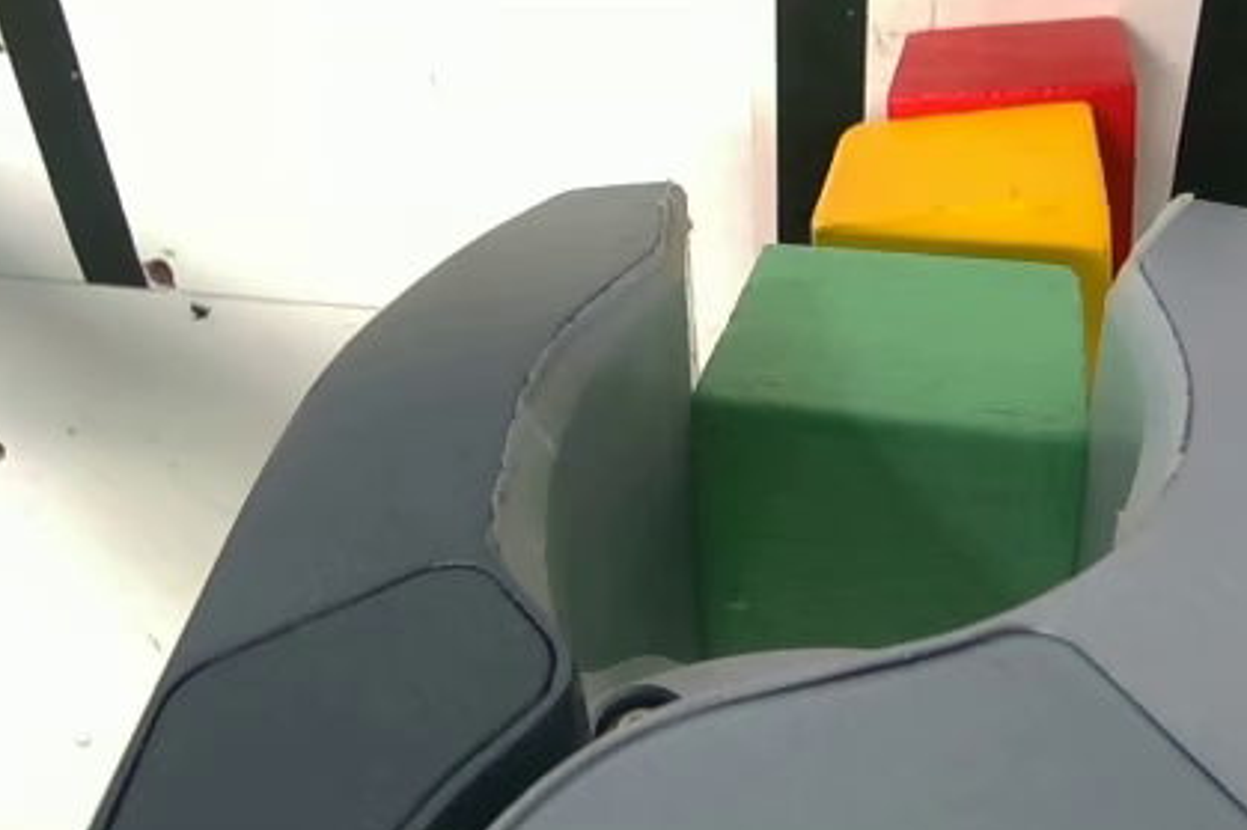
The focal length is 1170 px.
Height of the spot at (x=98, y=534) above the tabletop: 0.0 cm
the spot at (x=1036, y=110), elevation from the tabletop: 4.3 cm
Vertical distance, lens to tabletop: 22.9 cm
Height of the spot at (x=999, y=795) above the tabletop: 19.0 cm
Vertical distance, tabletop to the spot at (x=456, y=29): 0.0 cm
